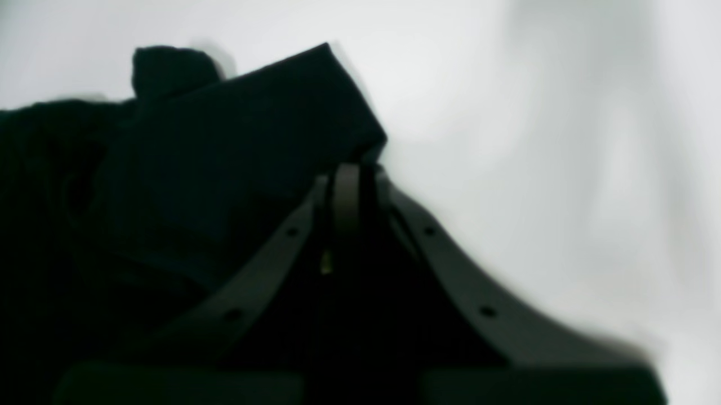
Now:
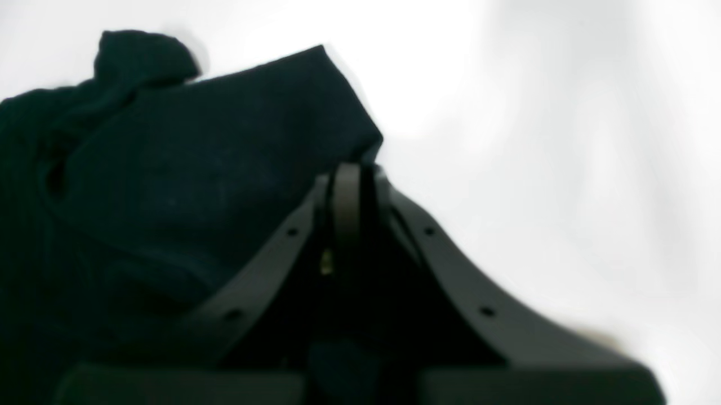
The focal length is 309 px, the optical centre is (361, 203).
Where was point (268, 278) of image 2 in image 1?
on the gripper
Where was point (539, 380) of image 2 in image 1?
on the gripper
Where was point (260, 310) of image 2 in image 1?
on the gripper
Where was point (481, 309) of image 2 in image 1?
on the gripper
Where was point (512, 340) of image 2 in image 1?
on the gripper
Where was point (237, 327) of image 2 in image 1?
on the gripper
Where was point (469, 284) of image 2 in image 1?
on the gripper
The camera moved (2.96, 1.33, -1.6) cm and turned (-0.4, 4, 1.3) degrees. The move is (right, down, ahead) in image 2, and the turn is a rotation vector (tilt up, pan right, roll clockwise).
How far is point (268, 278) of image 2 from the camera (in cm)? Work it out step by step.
Same point in image 1: it moves with the camera, so can't triangulate
Depth ≈ 6.8 cm
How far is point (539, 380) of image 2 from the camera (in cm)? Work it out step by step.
Same point in image 1: it moves with the camera, so can't triangulate
Depth ≈ 3.7 cm
